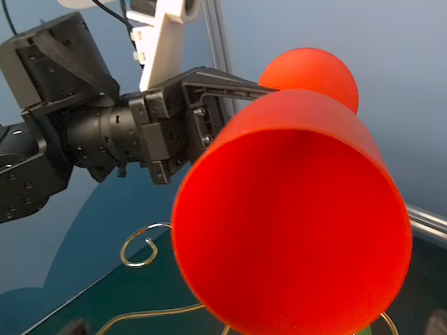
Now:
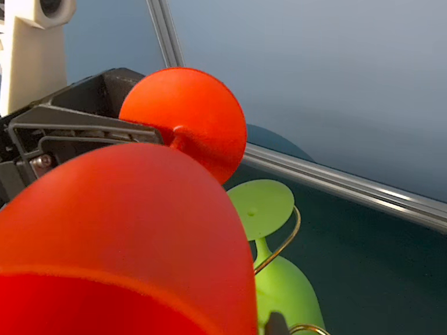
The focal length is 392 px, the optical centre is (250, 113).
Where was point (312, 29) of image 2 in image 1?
[363, 54]
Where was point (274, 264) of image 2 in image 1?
hidden
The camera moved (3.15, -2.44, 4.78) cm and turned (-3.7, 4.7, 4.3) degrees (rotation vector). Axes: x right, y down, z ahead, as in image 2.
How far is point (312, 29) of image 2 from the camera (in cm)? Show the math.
In image 1: (363, 54)
Lens distortion: small, but non-square pixels can throw off triangulation
Depth ≈ 69.2 cm
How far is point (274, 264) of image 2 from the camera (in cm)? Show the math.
In image 1: hidden, so can't triangulate
Depth ≈ 37.3 cm
